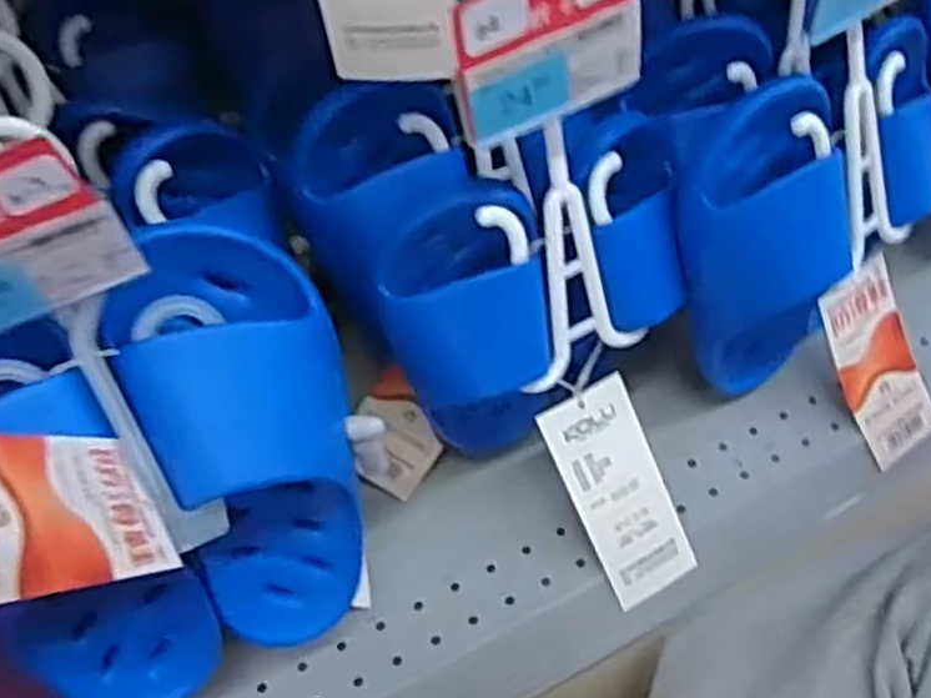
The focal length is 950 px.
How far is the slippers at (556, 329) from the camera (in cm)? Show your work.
Endpoints: (428, 216), (669, 586)
Physical size: about 25.2 cm
Apparent size = sqrt((669 - 428)^2 + (586 - 216)^2) = 442 px
Distance from the camera = focal length * physical size / apparent size = 950 * 25.2 / 442 = 54.2 cm
